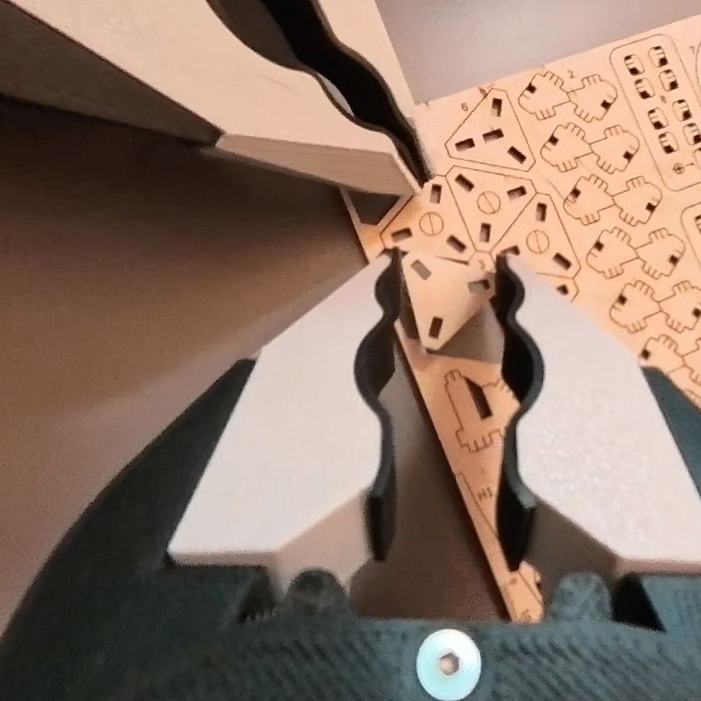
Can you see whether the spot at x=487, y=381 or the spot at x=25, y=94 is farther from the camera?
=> the spot at x=487, y=381
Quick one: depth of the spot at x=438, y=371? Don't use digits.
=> one hundred sixty millimetres
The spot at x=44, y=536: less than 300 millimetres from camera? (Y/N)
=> Y
